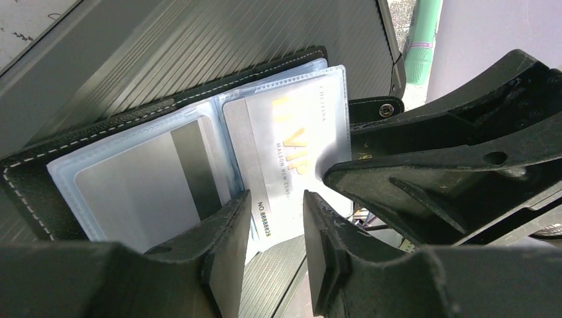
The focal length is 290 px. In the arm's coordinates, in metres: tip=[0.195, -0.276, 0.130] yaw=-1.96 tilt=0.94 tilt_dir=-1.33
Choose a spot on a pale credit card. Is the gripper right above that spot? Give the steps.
Pale credit card: at (287, 124)
Spot straight below the gripper: (272, 195)
Error right in the image: about 0.006 m
Error up in the image: about 0.038 m
Image right, in the arm's axes = (cos(yaw), sin(yaw)) = (cos(-1.96), sin(-1.96)) = (-0.379, -0.925)
Image up, in the arm's axes = (-sin(yaw), cos(yaw)) = (0.925, -0.379)
Move = error right * image right + error up * image up = 0.006 * (-0.379, -0.925) + 0.038 * (0.925, -0.379) = (0.033, -0.020) m
Goal = tip + move = (0.195, -0.276) + (0.033, -0.020) = (0.228, -0.296) m
Distance to move = sqrt(0.033^2 + (-0.020)^2) = 0.039 m
Lined up (within 0.02 m)? 0.039 >= 0.02, so no
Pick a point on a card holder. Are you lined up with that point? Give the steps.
Card holder: at (28, 185)
Spot straight below the gripper: (272, 195)
Error right in the image: about -0.092 m
Error up in the image: about 0.034 m
Image right, in the arm's axes = (cos(yaw), sin(yaw)) = (cos(-1.96), sin(-1.96)) = (-0.379, -0.925)
Image up, in the arm's axes = (-sin(yaw), cos(yaw)) = (0.925, -0.379)
Move = error right * image right + error up * image up = -0.092 * (-0.379, -0.925) + 0.034 * (0.925, -0.379) = (0.066, 0.072) m
Goal = tip + move = (0.195, -0.276) + (0.066, 0.072) = (0.261, -0.204) m
Distance to move = sqrt(0.066^2 + 0.072^2) = 0.098 m
Lined up (within 0.02 m)? 0.098 >= 0.02, so no
